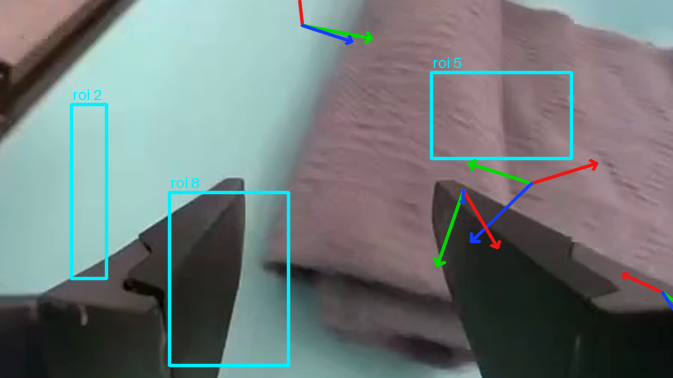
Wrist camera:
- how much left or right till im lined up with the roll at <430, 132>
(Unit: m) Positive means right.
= 0.046
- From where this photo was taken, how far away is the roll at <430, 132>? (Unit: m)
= 0.193
